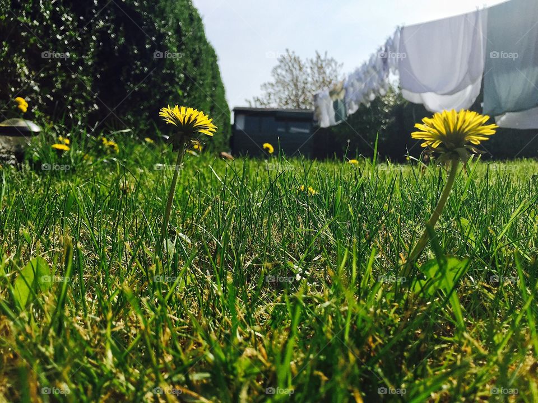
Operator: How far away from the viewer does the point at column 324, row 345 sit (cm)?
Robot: Approx. 21.9 centimetres.
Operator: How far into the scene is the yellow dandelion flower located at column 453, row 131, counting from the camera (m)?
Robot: Approx. 0.261 metres.
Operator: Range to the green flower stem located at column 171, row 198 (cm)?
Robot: Approx. 30.1 centimetres.
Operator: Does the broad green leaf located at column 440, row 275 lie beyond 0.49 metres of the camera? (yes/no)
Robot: No.
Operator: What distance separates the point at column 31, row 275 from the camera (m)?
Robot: Approx. 0.259 metres.
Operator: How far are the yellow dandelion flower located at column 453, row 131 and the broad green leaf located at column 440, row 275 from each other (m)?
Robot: Approx. 0.072 metres.
